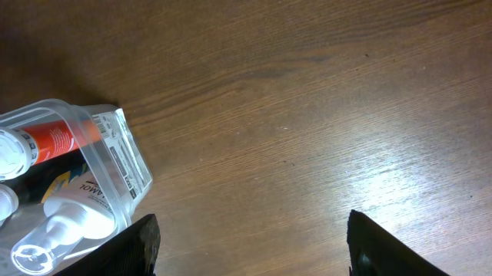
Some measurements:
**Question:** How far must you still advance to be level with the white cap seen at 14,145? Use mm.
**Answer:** Around 66 mm forward.

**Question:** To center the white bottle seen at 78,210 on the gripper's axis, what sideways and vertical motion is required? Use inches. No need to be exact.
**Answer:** The alignment correction needed for the white bottle seen at 78,210 in gripper coordinates is 6 in left and 3 in down.

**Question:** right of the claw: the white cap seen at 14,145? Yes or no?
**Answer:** No.

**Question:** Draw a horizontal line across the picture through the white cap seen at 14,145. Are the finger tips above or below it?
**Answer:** In the picture, the finger tips are below the white cap seen at 14,145.

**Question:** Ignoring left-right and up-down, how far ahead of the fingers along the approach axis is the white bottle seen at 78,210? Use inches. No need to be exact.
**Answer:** 4 in more.

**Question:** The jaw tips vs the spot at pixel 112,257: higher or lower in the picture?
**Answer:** In the picture, the jaw tips appear higher than the spot at pixel 112,257.

